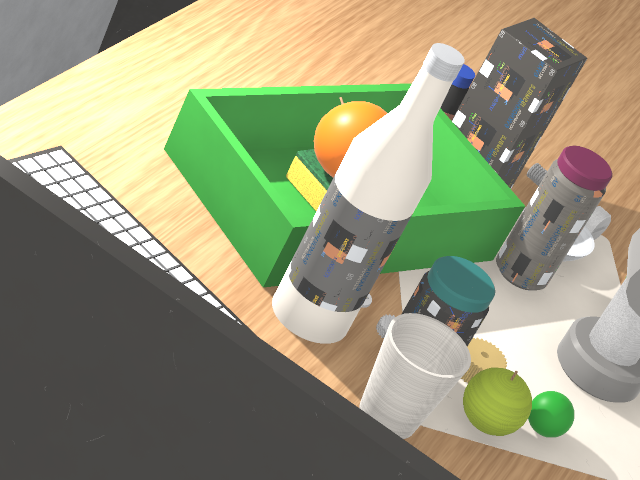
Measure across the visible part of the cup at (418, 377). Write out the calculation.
Actual size ≈ 6.6 cm
Edges: (380, 350), (444, 395)
Size in the image = sqrt((444 - 380)^2 + (395 - 350)^2) = 78 px
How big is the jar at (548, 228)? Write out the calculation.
Actual size ≈ 15.8 cm
Edges: (514, 285), (594, 152)
Size in the image = sqrt((594 - 514)^2 + (285 - 152)^2) = 155 px
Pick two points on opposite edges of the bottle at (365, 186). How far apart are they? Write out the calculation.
Actual size ≈ 7.3 cm
Edges: (337, 172), (413, 211)
Size in the image = sqrt((413 - 337)^2 + (211 - 172)^2) = 85 px
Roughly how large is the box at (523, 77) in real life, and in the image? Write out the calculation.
Actual size ≈ 14.6 cm
Edges: (480, 153), (551, 31)
Size in the image = sqrt((551 - 480)^2 + (153 - 31)^2) = 141 px
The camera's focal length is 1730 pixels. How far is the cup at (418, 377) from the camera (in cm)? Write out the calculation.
Depth = focal length * actual size / size in the image = 1730 * 6.6 / 78 = 146.4 cm
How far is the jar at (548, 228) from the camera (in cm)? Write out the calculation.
Depth = focal length * actual size / size in the image = 1730 * 15.8 / 155 = 176.3 cm
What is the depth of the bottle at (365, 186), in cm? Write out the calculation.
Depth = focal length * actual size / size in the image = 1730 * 7.3 / 85 = 148.6 cm
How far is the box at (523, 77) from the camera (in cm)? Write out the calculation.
Depth = focal length * actual size / size in the image = 1730 * 14.6 / 141 = 179.1 cm
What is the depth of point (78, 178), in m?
1.58
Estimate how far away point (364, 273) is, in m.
1.52
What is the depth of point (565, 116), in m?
2.09
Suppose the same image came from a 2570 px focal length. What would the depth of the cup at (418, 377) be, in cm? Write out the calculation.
Depth = focal length * actual size / size in the image = 2570 * 6.6 / 78 = 217.5 cm
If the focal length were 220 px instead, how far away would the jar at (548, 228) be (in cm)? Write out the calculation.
Depth = focal length * actual size / size in the image = 220 * 15.8 / 155 = 22.4 cm
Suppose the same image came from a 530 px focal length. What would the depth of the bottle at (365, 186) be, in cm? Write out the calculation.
Depth = focal length * actual size / size in the image = 530 * 7.3 / 85 = 45.5 cm
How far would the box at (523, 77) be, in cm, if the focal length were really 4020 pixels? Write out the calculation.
Depth = focal length * actual size / size in the image = 4020 * 14.6 / 141 = 416.3 cm
